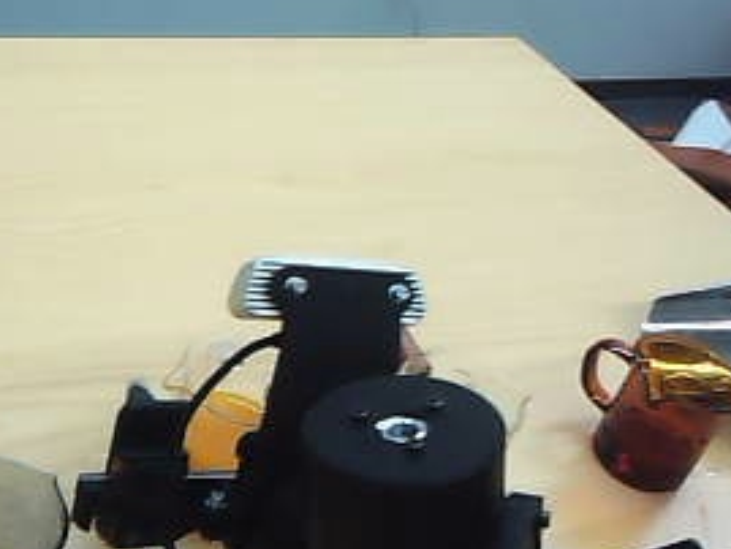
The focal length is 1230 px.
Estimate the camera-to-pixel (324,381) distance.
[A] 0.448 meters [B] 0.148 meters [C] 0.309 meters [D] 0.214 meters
[A] 0.448 meters
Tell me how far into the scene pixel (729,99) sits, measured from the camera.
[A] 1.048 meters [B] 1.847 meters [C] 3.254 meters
[C] 3.254 meters
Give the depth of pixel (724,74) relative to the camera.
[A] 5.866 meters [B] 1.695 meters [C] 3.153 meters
[C] 3.153 meters
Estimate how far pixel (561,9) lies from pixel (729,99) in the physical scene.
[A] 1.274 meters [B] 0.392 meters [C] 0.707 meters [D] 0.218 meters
[C] 0.707 meters
